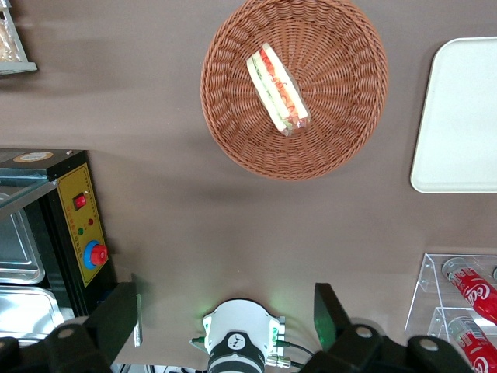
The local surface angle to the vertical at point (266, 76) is 44 degrees.
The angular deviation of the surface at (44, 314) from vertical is 88 degrees.
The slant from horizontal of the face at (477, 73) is 1 degree.
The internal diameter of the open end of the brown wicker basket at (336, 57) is 27.5 cm.
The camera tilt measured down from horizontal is 67 degrees.
